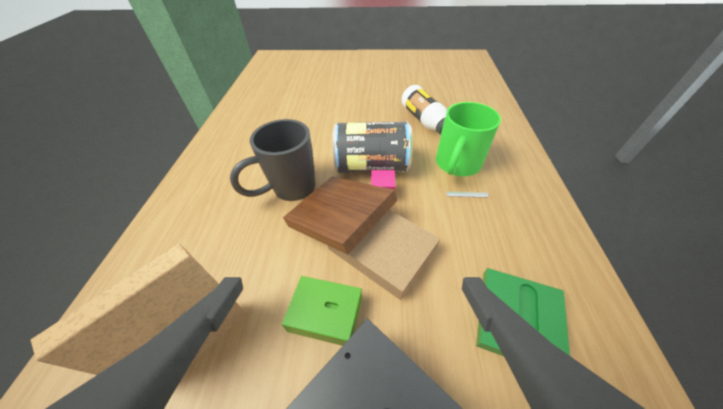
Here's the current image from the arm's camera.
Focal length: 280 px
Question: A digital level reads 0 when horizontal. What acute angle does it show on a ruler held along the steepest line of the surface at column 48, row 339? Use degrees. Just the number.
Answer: 0

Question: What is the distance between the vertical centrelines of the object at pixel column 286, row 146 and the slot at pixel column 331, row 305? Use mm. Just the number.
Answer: 205

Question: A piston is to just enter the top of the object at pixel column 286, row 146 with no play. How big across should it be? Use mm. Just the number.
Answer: 66

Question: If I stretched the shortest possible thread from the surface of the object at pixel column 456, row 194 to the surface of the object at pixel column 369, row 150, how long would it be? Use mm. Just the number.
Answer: 63

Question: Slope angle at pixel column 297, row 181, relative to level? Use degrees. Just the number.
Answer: 85

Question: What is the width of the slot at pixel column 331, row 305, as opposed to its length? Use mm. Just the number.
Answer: 6

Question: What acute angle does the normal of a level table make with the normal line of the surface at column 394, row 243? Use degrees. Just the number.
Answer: 0

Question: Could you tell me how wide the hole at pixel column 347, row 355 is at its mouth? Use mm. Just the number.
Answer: 5

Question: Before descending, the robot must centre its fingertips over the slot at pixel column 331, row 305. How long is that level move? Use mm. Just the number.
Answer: 51

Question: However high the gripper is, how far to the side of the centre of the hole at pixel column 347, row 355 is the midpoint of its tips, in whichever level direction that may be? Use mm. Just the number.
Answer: 13

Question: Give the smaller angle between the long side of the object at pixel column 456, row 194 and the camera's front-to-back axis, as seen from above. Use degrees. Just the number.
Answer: 85

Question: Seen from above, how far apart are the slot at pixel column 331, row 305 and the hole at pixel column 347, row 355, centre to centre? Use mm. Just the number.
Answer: 56

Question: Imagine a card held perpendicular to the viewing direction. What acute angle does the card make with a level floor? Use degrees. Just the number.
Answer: 40

